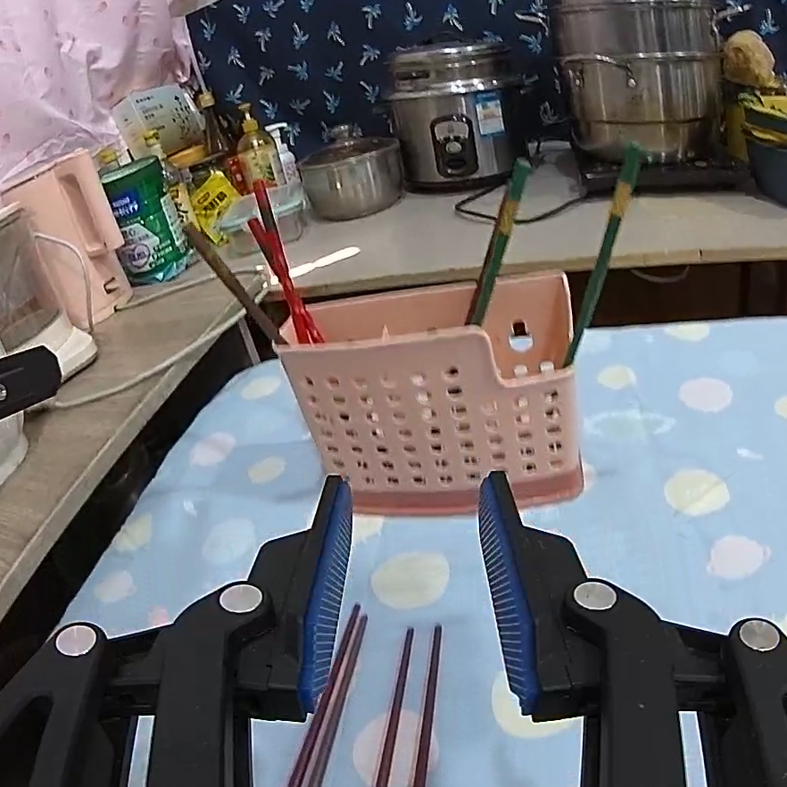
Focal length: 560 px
Q: If the image is cropped to the columns between its right edge and the darker brownish chopstick at (433, 673)'s center, is the green chopstick at (631, 153)'s center inside the crop?
A: yes
Q: Suppose someone rolled the green chopstick at (631, 153) directly at the darker brownish chopstick at (433, 673). Would it head toward the left or right of the photo?
A: left
